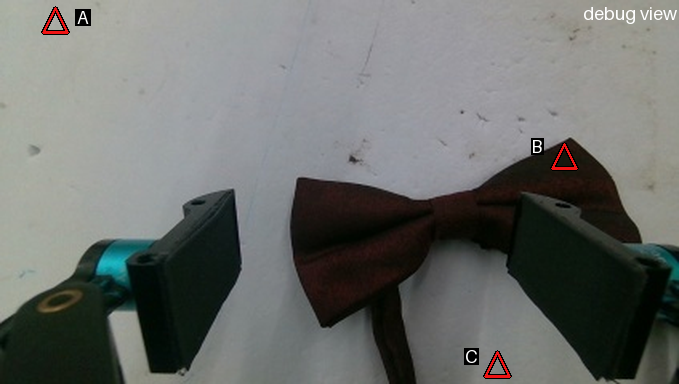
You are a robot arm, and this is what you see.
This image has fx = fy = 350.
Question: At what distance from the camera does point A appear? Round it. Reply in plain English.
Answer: From the viewpoint of this photo, point A is 19 cm away.

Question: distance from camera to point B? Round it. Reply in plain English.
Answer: The distance from the camera to point B is 13 cm.

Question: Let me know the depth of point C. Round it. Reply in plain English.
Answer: The distance from the camera to point C is 13 cm.

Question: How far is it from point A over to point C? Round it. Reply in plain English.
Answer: The distance from point A to point C is 27 cm.

